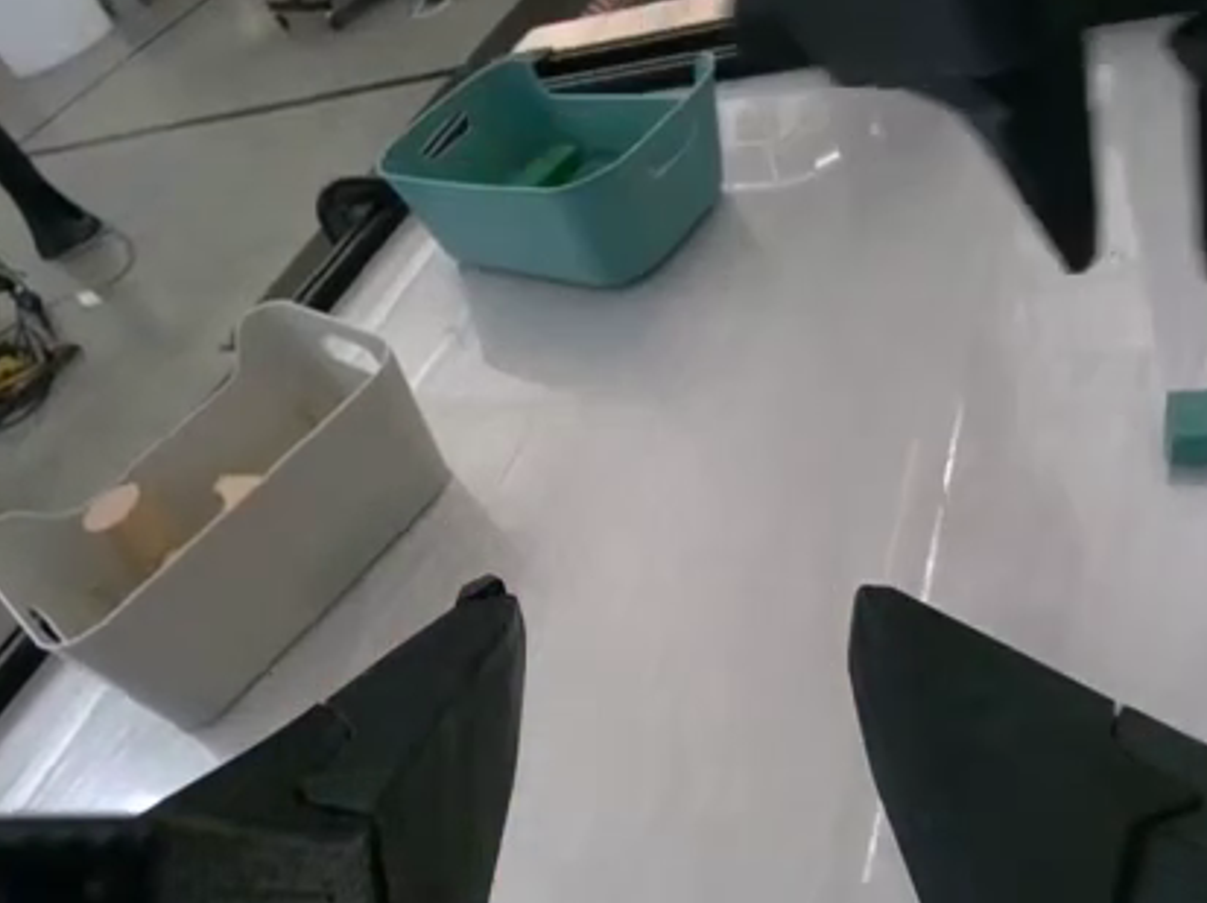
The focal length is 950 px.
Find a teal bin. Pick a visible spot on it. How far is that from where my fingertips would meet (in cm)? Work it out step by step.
Where the fingertips would meet: at (692, 624), depth: about 11.0 cm
Teal bin: at (568, 188), depth: about 50.7 cm
Forward = object depth - fingertip depth = 50.7 - 11.0 = 39.7 cm
Right of the fingertips: about -3.0 cm
Down from the fingertips: about -16.4 cm
Total distance = sqrt(forward^2 + right^2 + down^2) = sqrt(39.7^2 + (-3.0)^2 + (-16.4)^2) = 43.1 cm
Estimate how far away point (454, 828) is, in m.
0.075
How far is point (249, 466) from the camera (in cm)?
53.6
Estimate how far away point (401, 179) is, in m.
0.581
